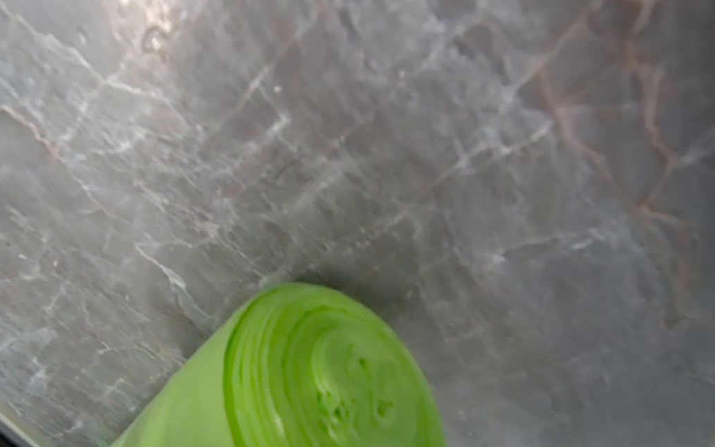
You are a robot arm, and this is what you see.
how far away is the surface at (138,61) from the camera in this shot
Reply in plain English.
Along the camera's viewing axis, the surface at (138,61) is 7.5 cm out.
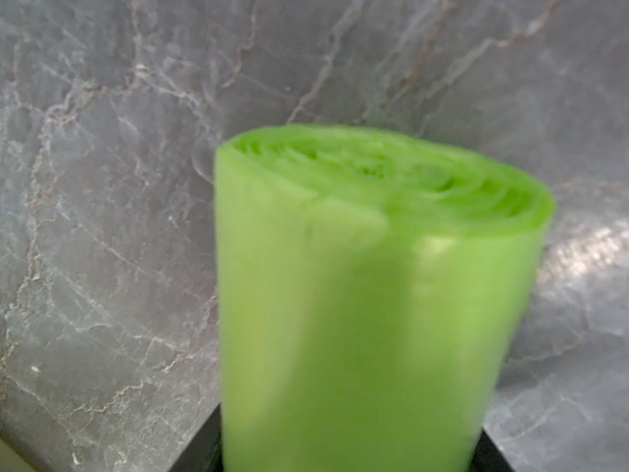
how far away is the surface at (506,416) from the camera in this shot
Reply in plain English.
Along the camera's viewing axis, the surface at (506,416) is 9.8 cm out.
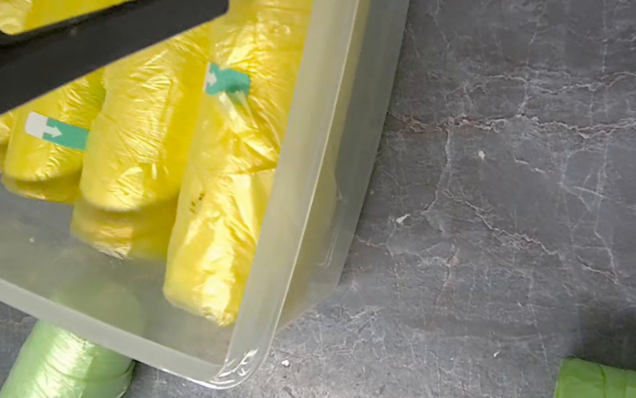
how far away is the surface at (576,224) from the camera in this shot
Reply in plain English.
Along the camera's viewing axis, the surface at (576,224) is 22.0 cm out.
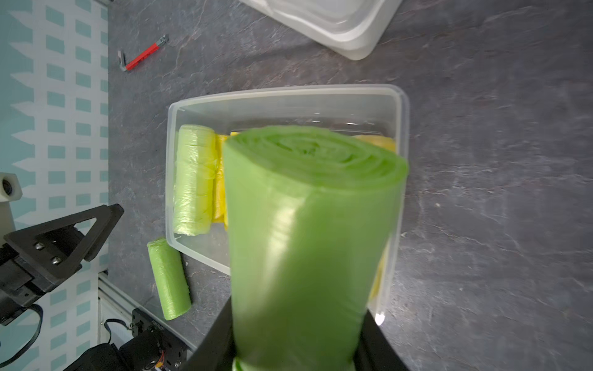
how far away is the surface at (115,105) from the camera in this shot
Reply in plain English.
Along the camera's viewing axis, the surface at (115,105) is 53.9 cm out.
